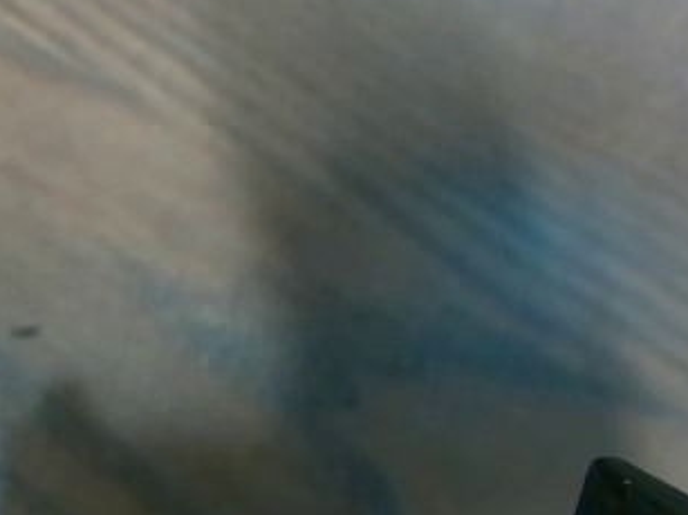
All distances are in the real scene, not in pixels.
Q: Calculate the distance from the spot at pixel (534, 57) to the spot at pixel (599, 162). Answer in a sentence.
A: As the crow flies, the spot at pixel (534, 57) to the spot at pixel (599, 162) is 1.2 in.
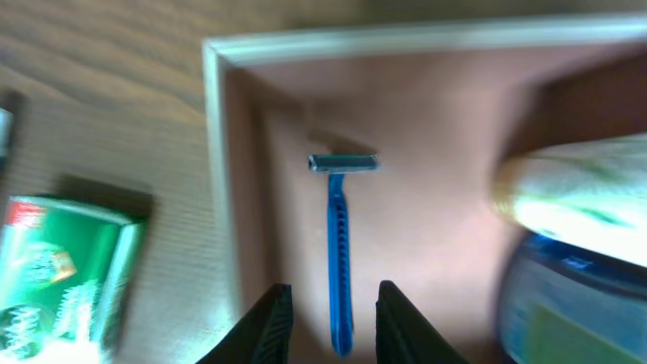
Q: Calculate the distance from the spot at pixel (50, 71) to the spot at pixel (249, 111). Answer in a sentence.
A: As the crow flies, the spot at pixel (50, 71) to the spot at pixel (249, 111) is 4.4 in.
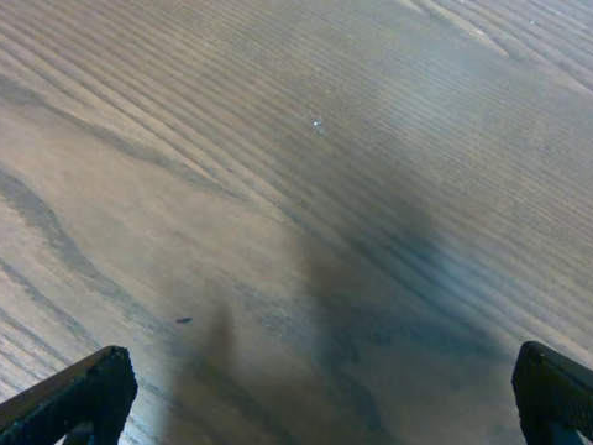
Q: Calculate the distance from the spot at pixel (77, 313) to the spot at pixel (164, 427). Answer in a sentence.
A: As the crow flies, the spot at pixel (77, 313) to the spot at pixel (164, 427) is 2.3 in.
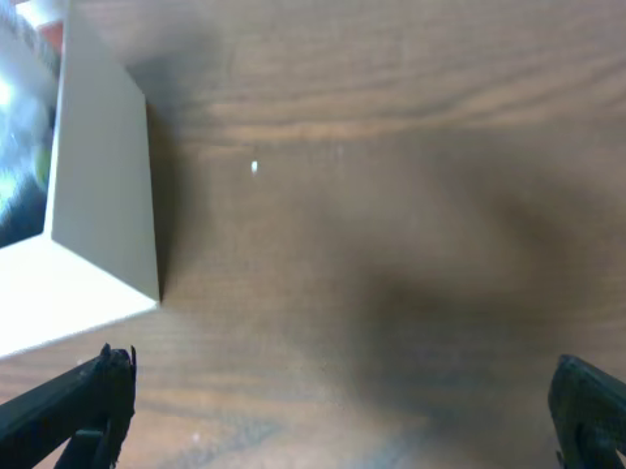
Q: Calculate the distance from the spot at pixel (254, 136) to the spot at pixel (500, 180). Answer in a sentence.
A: As the crow flies, the spot at pixel (254, 136) to the spot at pixel (500, 180) is 6.8 in.
